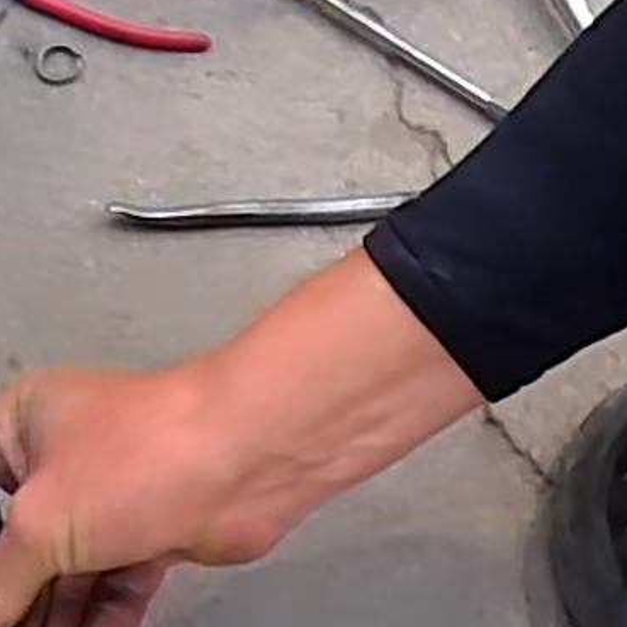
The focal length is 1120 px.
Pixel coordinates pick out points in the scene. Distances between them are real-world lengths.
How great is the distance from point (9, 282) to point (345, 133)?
0.571ft

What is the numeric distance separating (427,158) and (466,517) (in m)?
0.172

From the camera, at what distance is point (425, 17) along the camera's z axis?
0.571 m

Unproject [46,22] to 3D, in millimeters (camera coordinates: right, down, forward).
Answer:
(-133, -144, 549)

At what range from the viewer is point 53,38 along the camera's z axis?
1.800ft

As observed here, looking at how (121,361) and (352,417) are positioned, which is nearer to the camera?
(352,417)

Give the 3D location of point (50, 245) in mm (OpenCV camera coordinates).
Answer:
(-120, -31, 513)

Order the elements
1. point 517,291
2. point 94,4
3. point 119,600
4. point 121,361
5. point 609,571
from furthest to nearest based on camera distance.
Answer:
point 94,4 → point 121,361 → point 609,571 → point 119,600 → point 517,291

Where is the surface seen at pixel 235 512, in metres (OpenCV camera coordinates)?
(-0.023, 0.057, 0.331)

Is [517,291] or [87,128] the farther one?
[87,128]

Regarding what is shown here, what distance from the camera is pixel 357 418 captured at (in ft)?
1.072

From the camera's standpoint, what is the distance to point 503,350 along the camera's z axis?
0.327 metres

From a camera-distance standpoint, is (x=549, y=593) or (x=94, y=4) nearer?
(x=549, y=593)

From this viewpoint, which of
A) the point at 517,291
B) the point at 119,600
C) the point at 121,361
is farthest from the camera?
the point at 121,361

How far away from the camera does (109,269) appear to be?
20.09 inches

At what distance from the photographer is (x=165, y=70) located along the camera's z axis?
552mm

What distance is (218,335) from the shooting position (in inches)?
19.87

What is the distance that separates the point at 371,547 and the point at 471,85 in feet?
0.763

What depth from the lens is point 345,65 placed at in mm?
559

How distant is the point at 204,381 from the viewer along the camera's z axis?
0.325 metres

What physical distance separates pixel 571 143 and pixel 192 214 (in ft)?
0.802

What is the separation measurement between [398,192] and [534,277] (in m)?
0.218

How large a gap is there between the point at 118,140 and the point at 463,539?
244 millimetres
